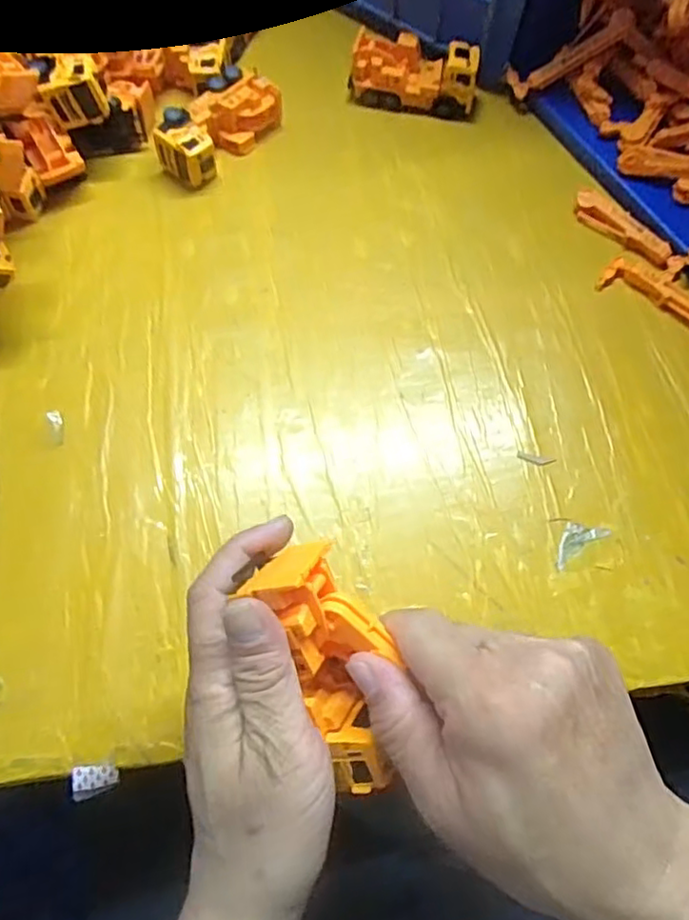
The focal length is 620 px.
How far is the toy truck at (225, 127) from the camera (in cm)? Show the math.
Endpoints: (163, 170), (274, 84)
Physical size ≈ 11.1 cm
Size in pixels = √((274 - 163)² + (170 - 84)²) = 140 px
Depth = focal length × physical size / size in pixels = 620 × 11.1 / 140 = 49.2 cm
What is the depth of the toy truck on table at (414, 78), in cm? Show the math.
Endpoints: (351, 63), (477, 79)
Physical size ≈ 10.6 cm
Size in pixels = √((477 - 351)² + (79 - 63)²) = 127 px
Depth = focal length × physical size / size in pixels = 620 × 10.6 / 127 = 51.7 cm
